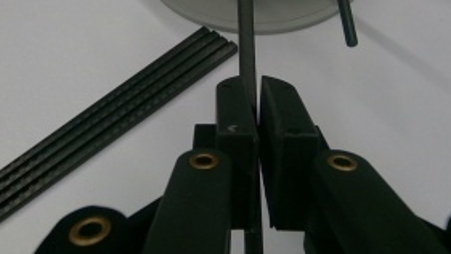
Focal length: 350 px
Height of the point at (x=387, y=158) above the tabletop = 0 cm.
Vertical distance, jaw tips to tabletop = 7 cm.
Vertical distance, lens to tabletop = 16 cm.
